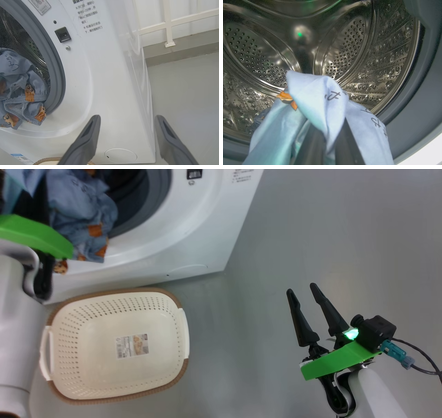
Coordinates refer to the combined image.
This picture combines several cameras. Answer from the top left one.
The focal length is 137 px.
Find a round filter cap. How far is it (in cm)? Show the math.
Location: (120, 155)
Edges: (105, 156), (137, 156)
Size in the image = 137 - 105 = 32 px
Physical size ≈ 10.3 cm
Depth = focal length * physical size / size in the image = 137 * 10.3 / 32 = 44.1 cm
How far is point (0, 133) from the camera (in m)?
0.43
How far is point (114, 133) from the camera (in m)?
0.35
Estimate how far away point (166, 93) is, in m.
0.71
